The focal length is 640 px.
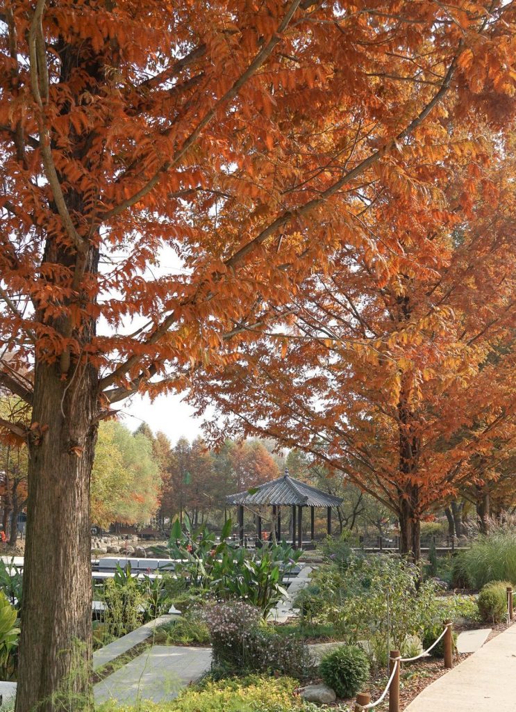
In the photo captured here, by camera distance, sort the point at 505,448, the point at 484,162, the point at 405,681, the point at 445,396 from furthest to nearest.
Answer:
the point at 505,448 → the point at 445,396 → the point at 405,681 → the point at 484,162

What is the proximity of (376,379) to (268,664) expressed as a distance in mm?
3010

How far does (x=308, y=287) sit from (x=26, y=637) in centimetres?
571

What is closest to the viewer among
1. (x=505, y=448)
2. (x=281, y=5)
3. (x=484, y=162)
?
(x=281, y=5)

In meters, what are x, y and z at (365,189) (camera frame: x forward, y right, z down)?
(5.82, 0.98, -1.52)

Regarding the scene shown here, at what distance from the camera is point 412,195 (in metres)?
3.98

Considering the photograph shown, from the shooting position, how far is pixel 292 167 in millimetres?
4082

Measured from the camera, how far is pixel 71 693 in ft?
12.8

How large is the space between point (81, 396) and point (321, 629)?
5.18 meters

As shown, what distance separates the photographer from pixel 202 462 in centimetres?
6253

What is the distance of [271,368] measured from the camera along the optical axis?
909cm

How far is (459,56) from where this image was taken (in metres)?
3.65

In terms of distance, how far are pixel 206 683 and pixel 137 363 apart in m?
3.31

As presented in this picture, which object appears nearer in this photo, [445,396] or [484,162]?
[484,162]

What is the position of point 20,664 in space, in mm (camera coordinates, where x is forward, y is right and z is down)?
(4172, -1552, 2012)

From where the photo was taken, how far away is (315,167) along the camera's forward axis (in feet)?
15.2

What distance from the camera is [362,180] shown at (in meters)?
5.36

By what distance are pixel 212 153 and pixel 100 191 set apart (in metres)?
0.79

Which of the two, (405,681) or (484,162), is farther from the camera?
(405,681)

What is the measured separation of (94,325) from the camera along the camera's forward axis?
4.77 metres

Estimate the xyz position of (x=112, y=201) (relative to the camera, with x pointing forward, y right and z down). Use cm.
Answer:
(439, -100, -106)

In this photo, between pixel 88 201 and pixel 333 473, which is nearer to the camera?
pixel 88 201

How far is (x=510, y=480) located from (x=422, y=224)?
17.1 meters
